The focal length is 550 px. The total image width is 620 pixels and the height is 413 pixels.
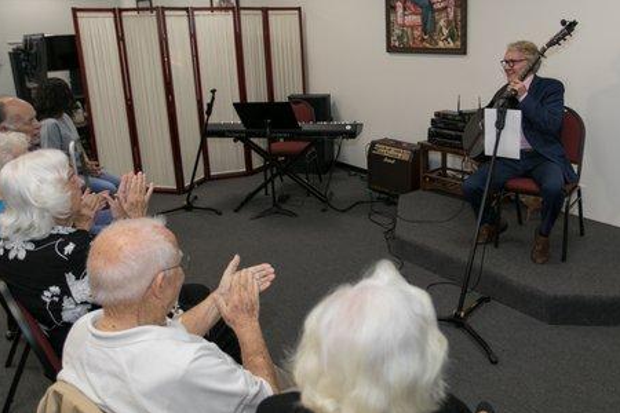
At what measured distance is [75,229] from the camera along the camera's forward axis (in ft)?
6.25

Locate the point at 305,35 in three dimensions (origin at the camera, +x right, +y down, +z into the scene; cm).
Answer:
(-5, -188, 601)

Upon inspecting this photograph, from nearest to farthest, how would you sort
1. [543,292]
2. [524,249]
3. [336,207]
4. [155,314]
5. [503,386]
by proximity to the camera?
[155,314] < [503,386] < [543,292] < [524,249] < [336,207]

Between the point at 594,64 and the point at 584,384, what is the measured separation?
2.11 m

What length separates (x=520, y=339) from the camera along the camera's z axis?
2.59 metres

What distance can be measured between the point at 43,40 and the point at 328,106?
3.54 metres

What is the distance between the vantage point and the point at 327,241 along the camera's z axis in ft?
13.1

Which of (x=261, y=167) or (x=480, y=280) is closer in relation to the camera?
(x=480, y=280)

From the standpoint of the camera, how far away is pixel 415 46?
15.2 ft

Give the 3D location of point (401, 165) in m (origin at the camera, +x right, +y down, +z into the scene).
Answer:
(0.77, -0.34, 4.51)

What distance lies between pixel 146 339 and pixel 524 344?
196cm

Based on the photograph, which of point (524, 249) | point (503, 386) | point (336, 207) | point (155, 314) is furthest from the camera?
point (336, 207)

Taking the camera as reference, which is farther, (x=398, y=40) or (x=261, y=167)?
(x=261, y=167)

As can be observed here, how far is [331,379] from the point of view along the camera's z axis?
0.92 meters

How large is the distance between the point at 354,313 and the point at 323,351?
86 millimetres

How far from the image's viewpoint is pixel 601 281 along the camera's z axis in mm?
2731

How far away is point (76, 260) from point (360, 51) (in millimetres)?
4148

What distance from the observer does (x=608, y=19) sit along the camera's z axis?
3.24m

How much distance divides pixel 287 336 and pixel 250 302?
136 centimetres

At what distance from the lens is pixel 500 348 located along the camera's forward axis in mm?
2524

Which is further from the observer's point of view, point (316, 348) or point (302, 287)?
point (302, 287)

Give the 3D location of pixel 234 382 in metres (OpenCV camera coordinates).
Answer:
(-0.16, 0.37, 1.18)

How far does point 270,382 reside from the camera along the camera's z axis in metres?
1.37
